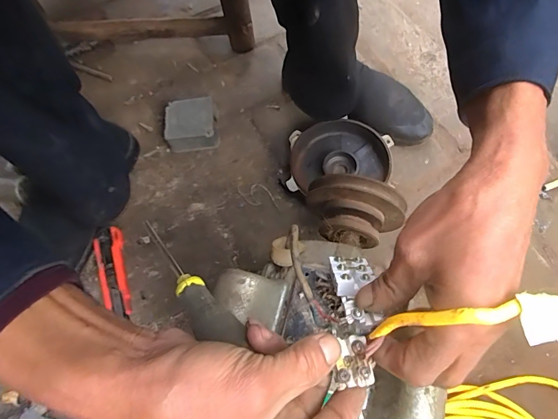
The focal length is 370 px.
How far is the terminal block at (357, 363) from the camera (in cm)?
23.7
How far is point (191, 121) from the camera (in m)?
0.555
